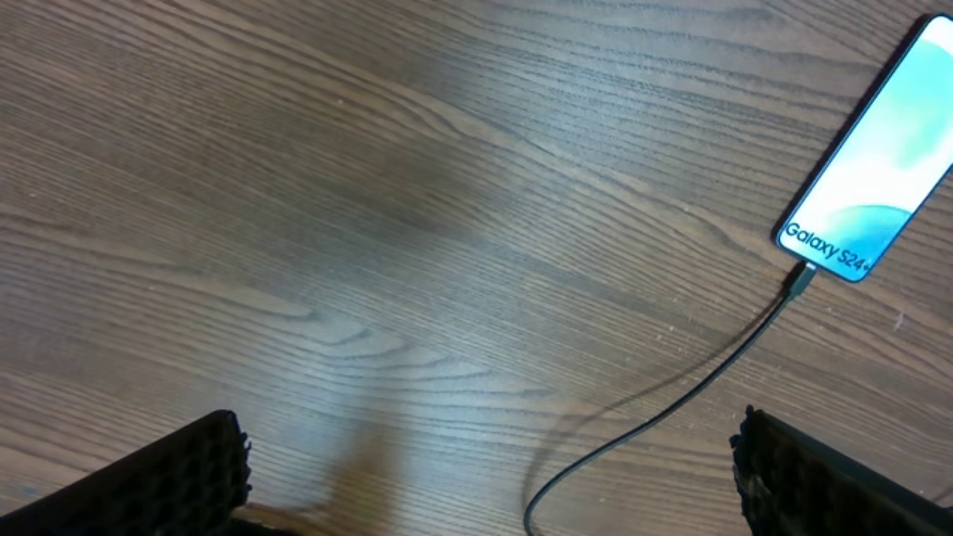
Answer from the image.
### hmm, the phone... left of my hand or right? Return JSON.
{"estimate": "right"}

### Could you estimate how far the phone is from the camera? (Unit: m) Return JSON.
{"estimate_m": 0.308}

